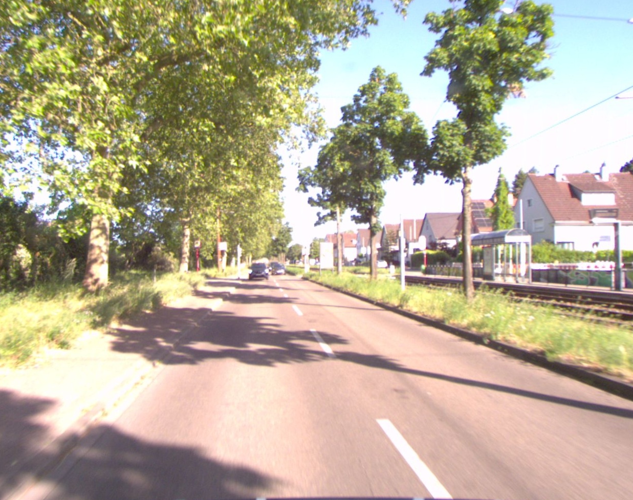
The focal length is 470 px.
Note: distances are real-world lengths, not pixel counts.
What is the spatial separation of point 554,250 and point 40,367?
5204 cm

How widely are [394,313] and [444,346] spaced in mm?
4767

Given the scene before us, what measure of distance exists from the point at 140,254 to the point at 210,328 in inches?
1626

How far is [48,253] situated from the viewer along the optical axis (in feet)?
68.0

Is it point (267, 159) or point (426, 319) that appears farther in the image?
point (267, 159)

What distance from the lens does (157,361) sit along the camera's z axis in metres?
7.46

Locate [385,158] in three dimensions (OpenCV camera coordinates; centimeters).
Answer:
(284, -399, 2122)

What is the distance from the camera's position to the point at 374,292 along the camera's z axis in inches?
781

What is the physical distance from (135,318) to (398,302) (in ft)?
26.8

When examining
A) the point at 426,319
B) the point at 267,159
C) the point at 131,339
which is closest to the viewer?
the point at 131,339

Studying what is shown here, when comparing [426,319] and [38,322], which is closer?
[38,322]

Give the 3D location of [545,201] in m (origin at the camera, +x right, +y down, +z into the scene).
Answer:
(24.05, -5.06, 53.51)

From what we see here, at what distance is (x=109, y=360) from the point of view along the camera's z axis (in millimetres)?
7440

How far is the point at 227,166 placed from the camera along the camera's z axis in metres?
19.3

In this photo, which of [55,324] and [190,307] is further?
[190,307]

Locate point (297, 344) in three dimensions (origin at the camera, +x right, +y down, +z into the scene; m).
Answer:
(-0.46, 1.94, 9.56)

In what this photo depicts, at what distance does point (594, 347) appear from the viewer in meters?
8.01

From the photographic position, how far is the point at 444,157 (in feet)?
40.1

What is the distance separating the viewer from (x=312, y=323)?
12854 mm

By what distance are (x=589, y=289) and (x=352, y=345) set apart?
1692 cm

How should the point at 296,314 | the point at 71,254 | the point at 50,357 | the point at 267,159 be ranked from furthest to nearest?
the point at 71,254
the point at 267,159
the point at 296,314
the point at 50,357

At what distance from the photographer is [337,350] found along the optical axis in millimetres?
8931

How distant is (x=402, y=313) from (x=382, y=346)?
4.58 meters
